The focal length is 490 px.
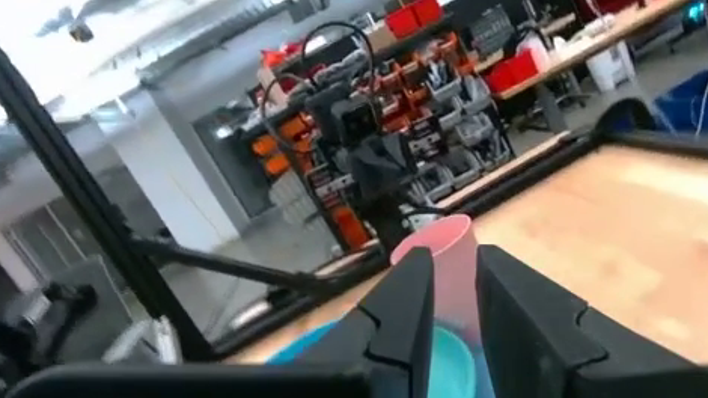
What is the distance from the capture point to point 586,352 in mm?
59

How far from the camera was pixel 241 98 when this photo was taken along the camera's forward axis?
16.346 ft

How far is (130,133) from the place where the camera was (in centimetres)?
505.1

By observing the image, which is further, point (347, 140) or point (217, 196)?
point (217, 196)

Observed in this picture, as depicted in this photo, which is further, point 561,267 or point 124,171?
point 124,171

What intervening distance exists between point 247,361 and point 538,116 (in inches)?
93.65

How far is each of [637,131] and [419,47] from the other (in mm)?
1761

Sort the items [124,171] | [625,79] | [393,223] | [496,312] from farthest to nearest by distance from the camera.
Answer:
1. [124,171]
2. [625,79]
3. [393,223]
4. [496,312]

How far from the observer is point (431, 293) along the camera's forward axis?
0.084m

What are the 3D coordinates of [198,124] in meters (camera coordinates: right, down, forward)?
(-1.546, -0.753, 5.035)

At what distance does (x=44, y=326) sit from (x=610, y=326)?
1.011 m

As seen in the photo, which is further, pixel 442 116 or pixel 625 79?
pixel 625 79

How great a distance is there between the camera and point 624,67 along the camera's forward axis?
10.642 ft

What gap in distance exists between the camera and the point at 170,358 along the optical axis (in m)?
0.702

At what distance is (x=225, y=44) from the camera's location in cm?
486.5

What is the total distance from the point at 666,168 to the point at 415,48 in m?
1.901

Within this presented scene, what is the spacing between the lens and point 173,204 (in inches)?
203.61

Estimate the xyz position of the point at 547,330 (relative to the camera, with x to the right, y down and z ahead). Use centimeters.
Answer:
(2.7, 1.8, 6.5)

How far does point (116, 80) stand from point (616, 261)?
200.37 inches

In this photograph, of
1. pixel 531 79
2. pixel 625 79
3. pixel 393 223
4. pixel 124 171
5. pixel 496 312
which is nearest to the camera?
pixel 496 312

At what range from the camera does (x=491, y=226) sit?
0.691 metres

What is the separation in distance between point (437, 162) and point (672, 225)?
6.636 ft

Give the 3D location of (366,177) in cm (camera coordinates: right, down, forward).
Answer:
(1.7, -2.7, 59.1)
